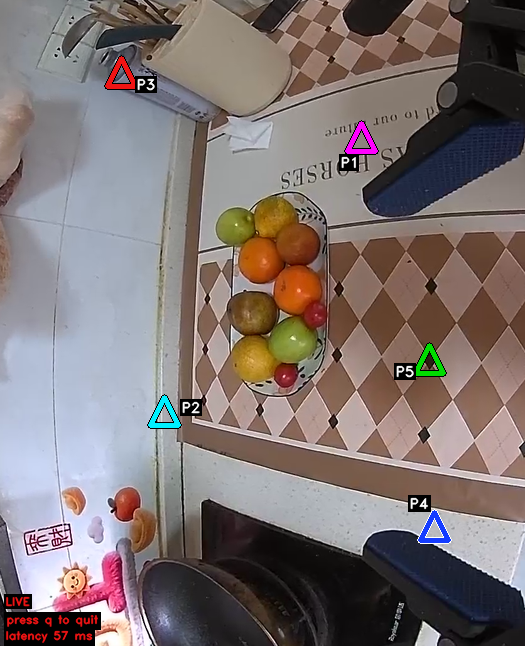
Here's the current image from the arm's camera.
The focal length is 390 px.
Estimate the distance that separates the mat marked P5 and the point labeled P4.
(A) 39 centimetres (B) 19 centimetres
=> (B)
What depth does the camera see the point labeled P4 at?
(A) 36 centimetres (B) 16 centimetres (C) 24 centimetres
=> (A)
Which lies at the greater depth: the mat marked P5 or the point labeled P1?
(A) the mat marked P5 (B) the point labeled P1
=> (B)
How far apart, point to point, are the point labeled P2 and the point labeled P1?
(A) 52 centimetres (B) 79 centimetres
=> (A)
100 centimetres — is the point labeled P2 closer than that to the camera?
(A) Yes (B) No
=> (A)
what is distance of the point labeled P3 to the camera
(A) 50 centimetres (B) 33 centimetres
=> (A)
